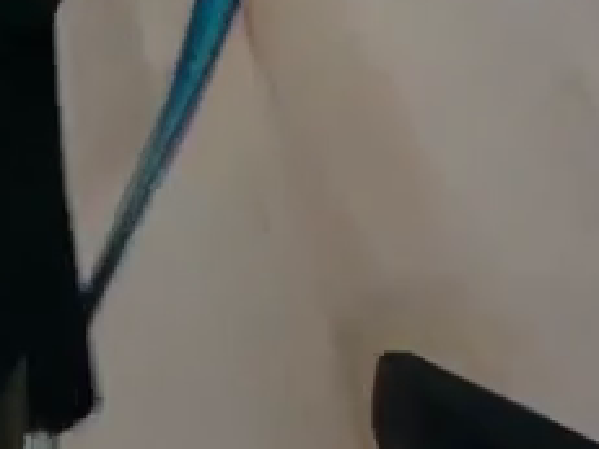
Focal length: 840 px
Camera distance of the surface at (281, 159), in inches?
Maybe 11.7 in.
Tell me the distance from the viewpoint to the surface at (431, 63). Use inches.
Around 11.3 in.
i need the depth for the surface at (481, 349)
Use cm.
I'd estimate 23.2 cm.
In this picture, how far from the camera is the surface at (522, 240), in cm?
About 24.2 cm from the camera.
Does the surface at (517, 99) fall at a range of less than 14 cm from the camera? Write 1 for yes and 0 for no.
0
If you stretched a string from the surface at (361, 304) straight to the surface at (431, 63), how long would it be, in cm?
Somewhere around 8.5 cm.
